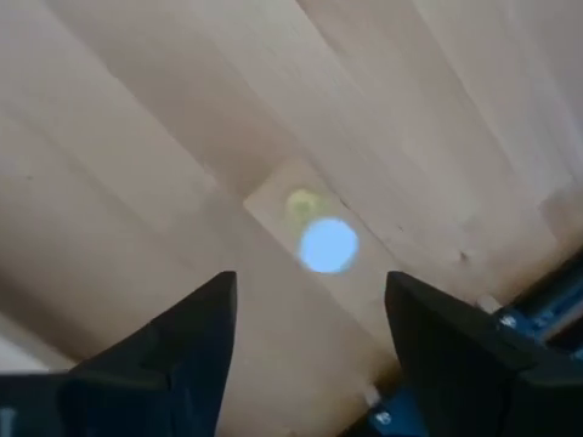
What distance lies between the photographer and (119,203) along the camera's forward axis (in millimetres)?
215

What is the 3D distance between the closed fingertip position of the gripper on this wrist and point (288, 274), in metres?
0.140

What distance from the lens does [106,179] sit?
209 mm

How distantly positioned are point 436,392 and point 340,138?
0.522 feet

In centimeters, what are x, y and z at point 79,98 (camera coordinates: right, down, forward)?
(-10.6, -6.0, 19.3)

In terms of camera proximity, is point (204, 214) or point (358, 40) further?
point (204, 214)

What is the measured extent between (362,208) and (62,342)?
0.668 feet

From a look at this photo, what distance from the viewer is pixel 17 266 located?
21.9cm

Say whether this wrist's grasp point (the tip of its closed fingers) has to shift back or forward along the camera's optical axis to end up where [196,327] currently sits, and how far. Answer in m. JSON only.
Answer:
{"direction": "back", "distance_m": 0.040}

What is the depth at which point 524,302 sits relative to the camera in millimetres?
277

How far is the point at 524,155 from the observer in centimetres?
24.3

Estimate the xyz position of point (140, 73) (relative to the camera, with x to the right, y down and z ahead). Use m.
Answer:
(-0.076, -0.073, 0.194)

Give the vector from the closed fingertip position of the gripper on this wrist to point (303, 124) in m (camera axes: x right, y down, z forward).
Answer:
(-0.001, -0.069, 0.106)

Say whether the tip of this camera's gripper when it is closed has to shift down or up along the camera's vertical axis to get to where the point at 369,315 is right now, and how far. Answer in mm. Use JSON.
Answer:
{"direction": "down", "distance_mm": 47}

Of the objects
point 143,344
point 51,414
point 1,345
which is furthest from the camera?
point 1,345

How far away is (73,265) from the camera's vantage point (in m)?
0.224

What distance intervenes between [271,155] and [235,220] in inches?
1.70

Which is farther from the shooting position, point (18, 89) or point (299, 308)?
point (299, 308)

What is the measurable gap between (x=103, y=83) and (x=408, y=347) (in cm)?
18.4

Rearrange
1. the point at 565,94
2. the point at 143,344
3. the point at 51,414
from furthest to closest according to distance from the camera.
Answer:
the point at 565,94
the point at 143,344
the point at 51,414

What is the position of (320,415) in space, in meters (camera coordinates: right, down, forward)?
(0.021, 0.148, 0.296)

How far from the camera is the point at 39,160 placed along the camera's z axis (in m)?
0.201

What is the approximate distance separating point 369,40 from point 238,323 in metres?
0.184

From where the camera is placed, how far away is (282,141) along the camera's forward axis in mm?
217

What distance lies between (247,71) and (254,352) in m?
0.179

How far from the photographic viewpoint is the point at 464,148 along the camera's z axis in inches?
9.27

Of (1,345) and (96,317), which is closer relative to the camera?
(1,345)
